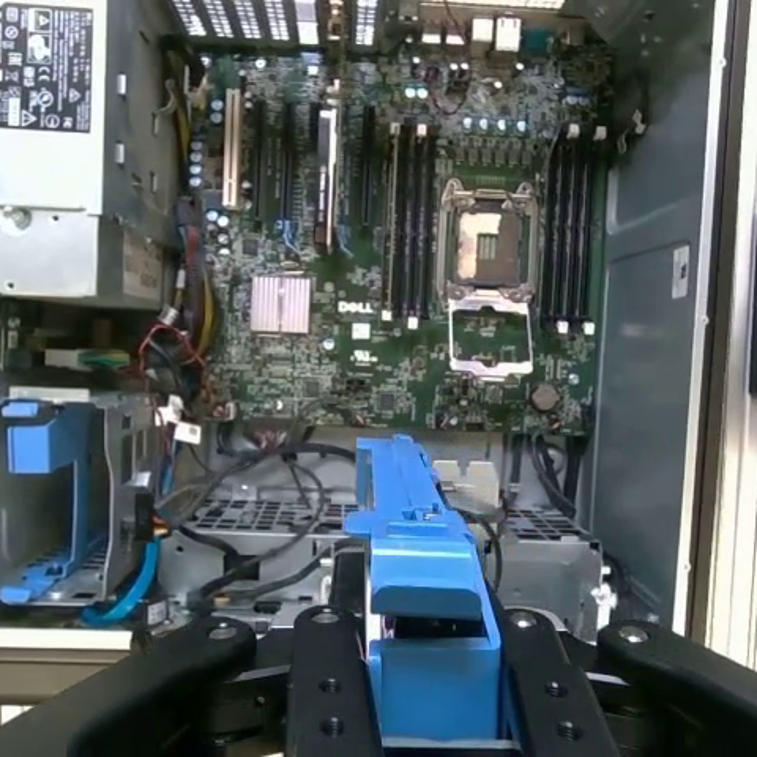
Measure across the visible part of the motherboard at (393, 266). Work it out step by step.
Physical size ≈ 29.5 cm
Opposite edges: (388, 426), (402, 44)
Size in the image = √((402 - 388)² + (426 - 44)²) = 382 px
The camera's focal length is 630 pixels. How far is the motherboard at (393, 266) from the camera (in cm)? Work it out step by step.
Depth = focal length · physical size / size in the image = 630 · 29.5 / 382 = 48.7 cm
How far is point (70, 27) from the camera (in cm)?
32.6
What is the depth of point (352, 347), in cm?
49.1
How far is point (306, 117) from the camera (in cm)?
47.9
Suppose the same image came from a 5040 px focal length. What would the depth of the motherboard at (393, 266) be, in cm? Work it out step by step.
Depth = focal length · physical size / size in the image = 5040 · 29.5 / 382 = 389.2 cm
